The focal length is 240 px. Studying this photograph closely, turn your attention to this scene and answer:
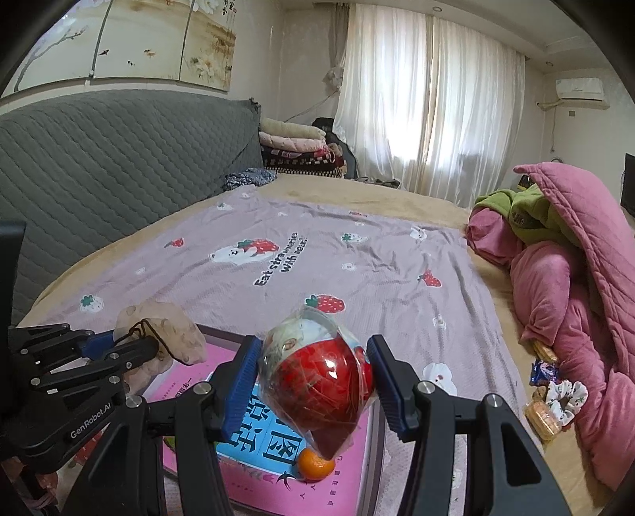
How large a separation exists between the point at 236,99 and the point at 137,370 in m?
2.10

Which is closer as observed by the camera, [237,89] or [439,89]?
[237,89]

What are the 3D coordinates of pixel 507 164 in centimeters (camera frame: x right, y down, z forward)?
(228.6, -135.0, 197.6)

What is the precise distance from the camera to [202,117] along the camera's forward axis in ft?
3.22

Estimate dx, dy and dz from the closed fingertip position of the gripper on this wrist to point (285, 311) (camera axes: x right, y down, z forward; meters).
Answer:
(-0.057, 0.026, 0.317)

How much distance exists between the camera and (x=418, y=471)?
0.04m

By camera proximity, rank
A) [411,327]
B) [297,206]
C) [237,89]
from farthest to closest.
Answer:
[237,89] > [297,206] > [411,327]

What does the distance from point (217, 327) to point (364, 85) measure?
2.71 m

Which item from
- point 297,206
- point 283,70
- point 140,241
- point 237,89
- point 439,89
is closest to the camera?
point 140,241

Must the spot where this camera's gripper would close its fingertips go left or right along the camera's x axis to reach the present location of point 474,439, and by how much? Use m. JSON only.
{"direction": "right", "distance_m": 0.051}

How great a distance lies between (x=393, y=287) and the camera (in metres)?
0.53

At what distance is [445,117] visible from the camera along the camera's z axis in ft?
6.31

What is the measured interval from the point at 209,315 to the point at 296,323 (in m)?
0.36

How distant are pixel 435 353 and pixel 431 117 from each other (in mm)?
2658

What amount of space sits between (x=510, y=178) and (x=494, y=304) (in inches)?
109.11

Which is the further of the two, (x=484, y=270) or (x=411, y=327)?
(x=484, y=270)

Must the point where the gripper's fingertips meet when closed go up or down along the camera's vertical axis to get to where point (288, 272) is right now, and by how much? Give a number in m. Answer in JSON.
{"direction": "up", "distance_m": 0.049}

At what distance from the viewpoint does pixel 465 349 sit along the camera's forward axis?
367mm

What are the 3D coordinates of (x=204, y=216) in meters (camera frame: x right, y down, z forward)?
(-0.391, -0.215, 0.776)

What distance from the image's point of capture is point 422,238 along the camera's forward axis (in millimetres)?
752

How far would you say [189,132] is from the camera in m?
0.91

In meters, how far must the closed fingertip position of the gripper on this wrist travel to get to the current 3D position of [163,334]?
0.12

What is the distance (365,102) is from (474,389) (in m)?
2.70

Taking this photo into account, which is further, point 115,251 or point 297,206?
point 297,206

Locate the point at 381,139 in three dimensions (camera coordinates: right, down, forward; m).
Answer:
(0.706, -1.477, 2.229)

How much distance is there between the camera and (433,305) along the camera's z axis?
0.47m

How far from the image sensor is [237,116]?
129.9cm
